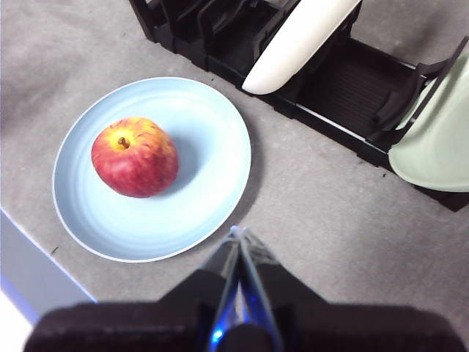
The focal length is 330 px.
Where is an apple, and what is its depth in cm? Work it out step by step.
Position in the image: (135, 157)
Edge pixels: (105, 128), (166, 188)
Span in pixels = sqrt((166 - 105)^2 + (188 - 128)^2) = 86 px
Real span ≈ 7.6 cm
Distance from the camera = focal length * real span / span in pixels = 330 * 7.6 / 86 = 29.2 cm
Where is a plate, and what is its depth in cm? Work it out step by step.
Position in the image: (206, 184)
Edge pixels: (58, 216), (244, 123)
Span in pixels = sqrt((244 - 58)^2 + (216 - 123)^2) = 208 px
Real span ≈ 19.7 cm
Distance from the camera = focal length * real span / span in pixels = 330 * 19.7 / 208 = 31.3 cm
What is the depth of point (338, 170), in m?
0.33
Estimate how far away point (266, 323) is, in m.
0.08
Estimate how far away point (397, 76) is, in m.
0.35
